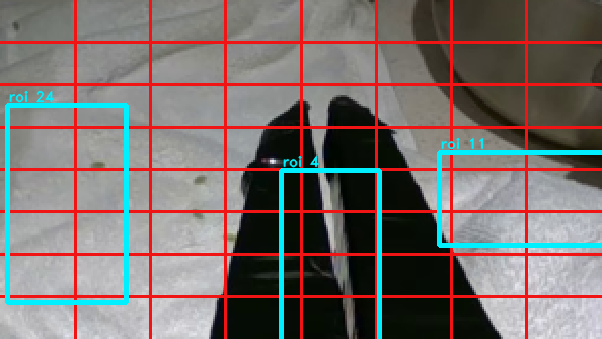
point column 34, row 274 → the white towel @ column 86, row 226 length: 4 cm
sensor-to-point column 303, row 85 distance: 49 cm
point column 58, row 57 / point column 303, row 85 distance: 16 cm
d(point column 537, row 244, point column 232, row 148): 20 cm
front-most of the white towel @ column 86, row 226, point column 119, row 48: the white towel @ column 86, row 226
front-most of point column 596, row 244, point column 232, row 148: point column 596, row 244
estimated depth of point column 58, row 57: 48 cm
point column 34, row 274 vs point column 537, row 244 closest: point column 537, row 244
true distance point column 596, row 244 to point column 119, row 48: 33 cm
